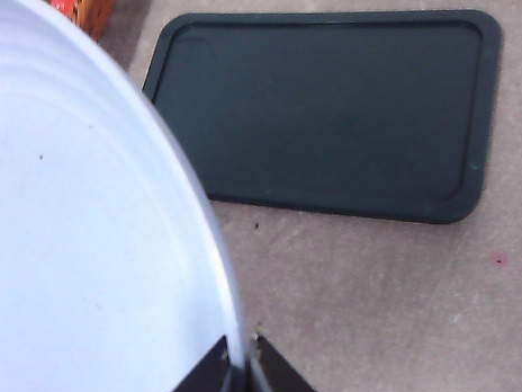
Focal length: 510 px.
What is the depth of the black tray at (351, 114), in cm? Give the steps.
Physical size ≈ 26.5 cm
Opposite edges: (144, 86), (489, 120)
Apparent size = √((489 - 144)² + (120 - 86)²) = 347 px
Distance = focal length × physical size / apparent size = 510 × 26.5 / 347 = 38.9 cm
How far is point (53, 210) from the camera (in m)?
0.165
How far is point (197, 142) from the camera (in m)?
0.399
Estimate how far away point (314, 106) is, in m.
0.380
